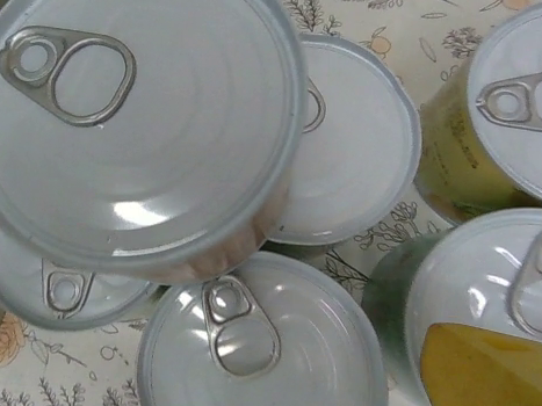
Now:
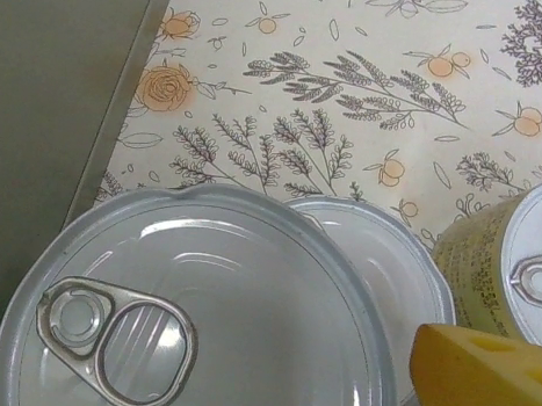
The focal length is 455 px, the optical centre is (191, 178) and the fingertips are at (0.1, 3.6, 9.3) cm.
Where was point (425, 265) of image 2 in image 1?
[395, 93]
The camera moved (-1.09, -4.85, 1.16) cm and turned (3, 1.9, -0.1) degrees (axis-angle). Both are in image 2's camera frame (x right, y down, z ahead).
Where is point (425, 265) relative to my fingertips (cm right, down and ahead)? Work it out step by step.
Match in image 1: (395, 93)
Lens distortion: small
Corrected for the turn = (395, 93) rotated by (-3, -1.9, 0.1) degrees = (376, 119)
Parallax in y = 119 - 265 = -146 px
Pixels from centre = 119 - 178 = -59 px
Depth = (focal length × move down - pixels from centre × move ahead) / parallax = (455 × (-4.85) - (-59) × 1.16) / (-146) = (-2206.75 - (-68.44)) / (-146) = -2138.31 / (-146) = 14.6 cm
Right of the camera = (x - centre x) × depth / focal length = (425 - 191) × 14.6 / 455 = 7.5 cm
Down from the camera = (y - centre y) × depth / focal length = (265 - 178) × 14.6 / 455 = 2.8 cm
From the fingertips = (right, down, depth) - fingertips = (7.5, 2.8, 14.6) - (0.1, 3.6, 9.3) = (7.4, -0.8, 5.3) cm
Would the fingertips close on that exact spot? no
